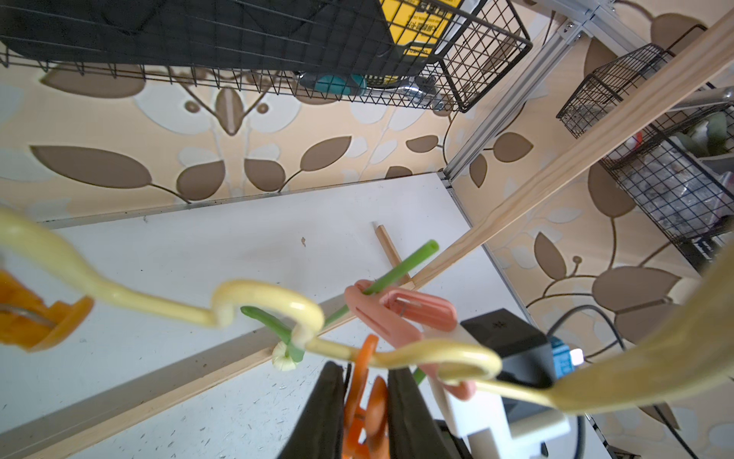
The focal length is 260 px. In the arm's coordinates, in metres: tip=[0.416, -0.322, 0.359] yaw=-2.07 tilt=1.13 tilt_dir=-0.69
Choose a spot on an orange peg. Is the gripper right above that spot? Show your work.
Orange peg: at (371, 406)
Where the gripper would land: (276, 410)
Offset right in the image ≈ -0.005 m, ignoring height (the point only appears right of the landing spot because of the viewpoint)
Offset up in the image ≈ -0.011 m
Image right, in the arm's axes = (cos(yaw), sin(yaw)) = (cos(-2.07), sin(-2.07)) = (-0.479, -0.878)
Image up, in the arm's axes = (-sin(yaw), cos(yaw)) = (0.878, -0.479)
Move = offset right · image right + offset up · image up = -0.005 · (-0.479, -0.878) + (-0.011) · (0.878, -0.479) = (-0.007, 0.010) m
Goal = tip + move = (0.416, -0.322) + (-0.007, 0.010) = (0.409, -0.312) m
Distance to move = √((-0.007)² + 0.010²) = 0.012 m
Lined up (within 0.02 m)? 0.012 < 0.02, so yes
